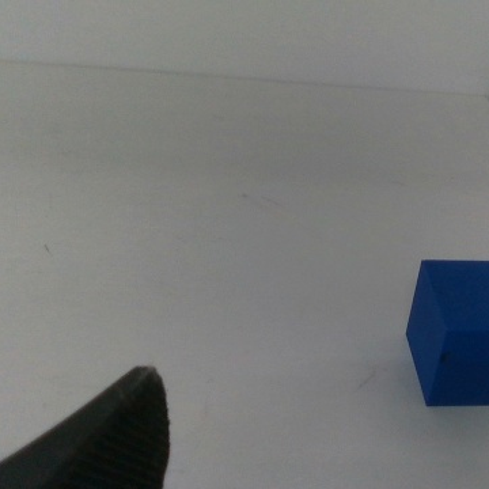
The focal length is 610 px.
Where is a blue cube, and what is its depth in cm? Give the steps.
Position in the image: (477, 333)
Opposite edges: (481, 261), (481, 405)
Apparent size = 405 − 261 = 144 px
Actual size ≈ 7.0 cm
Distance from the camera = focal length × actual size ÷ apparent size = 610 × 7.0 ÷ 144 = 29.7 cm
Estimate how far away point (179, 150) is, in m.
0.49
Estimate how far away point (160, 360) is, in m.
0.31
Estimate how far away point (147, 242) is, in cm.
38.5
